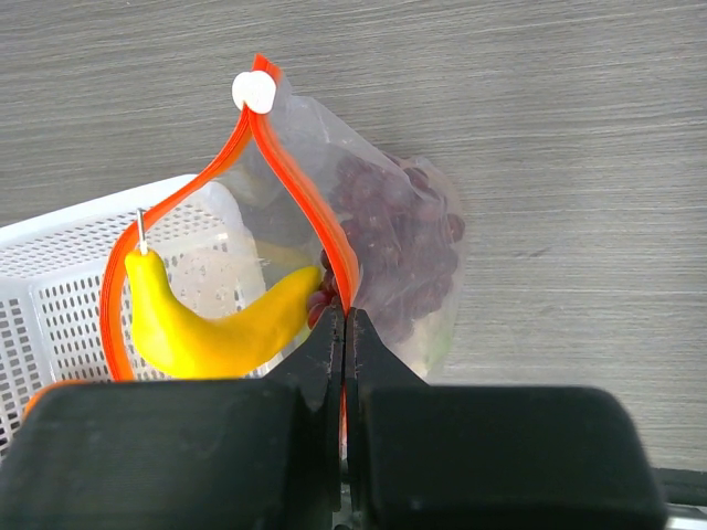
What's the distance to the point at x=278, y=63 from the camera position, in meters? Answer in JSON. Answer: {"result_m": 0.40}
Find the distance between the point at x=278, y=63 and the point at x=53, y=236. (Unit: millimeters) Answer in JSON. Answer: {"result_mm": 250}
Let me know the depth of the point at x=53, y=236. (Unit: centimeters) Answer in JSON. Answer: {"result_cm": 36}
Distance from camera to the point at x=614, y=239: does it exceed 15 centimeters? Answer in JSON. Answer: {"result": true}
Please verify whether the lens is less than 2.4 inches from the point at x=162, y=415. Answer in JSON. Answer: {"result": true}
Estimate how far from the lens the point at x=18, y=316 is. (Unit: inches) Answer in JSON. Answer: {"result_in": 18}
